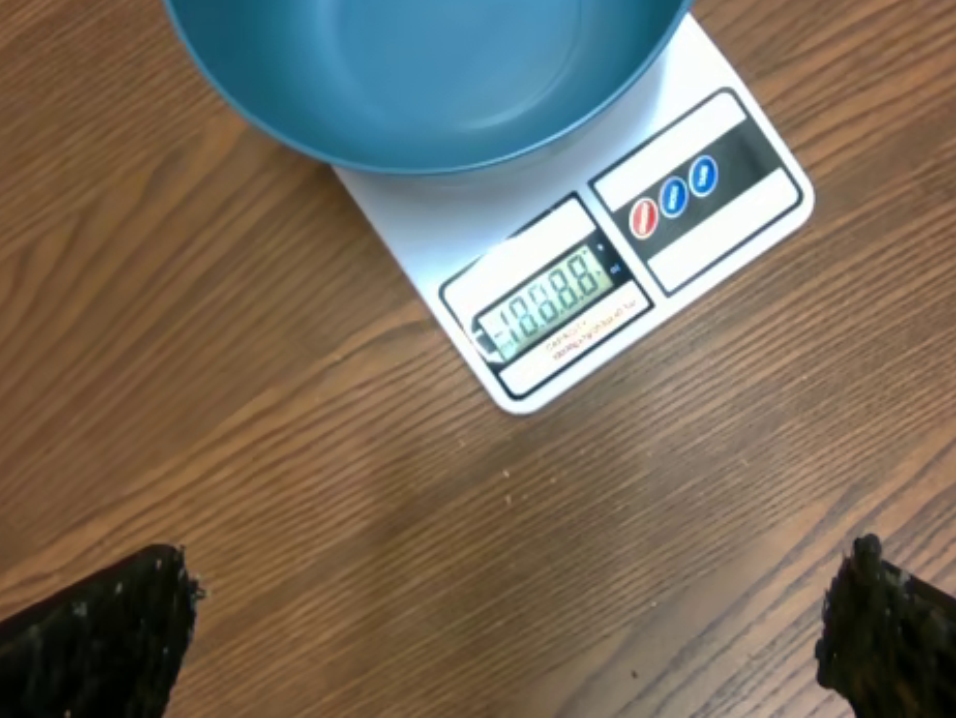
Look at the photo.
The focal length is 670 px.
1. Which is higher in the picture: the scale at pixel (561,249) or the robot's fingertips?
the scale at pixel (561,249)
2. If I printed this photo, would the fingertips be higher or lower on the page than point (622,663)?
higher
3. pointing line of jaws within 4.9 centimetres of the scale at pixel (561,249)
yes
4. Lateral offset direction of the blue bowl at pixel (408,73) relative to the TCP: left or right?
left
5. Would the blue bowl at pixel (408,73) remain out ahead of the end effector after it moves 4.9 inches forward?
yes
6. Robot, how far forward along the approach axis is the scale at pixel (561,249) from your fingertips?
0.185 metres
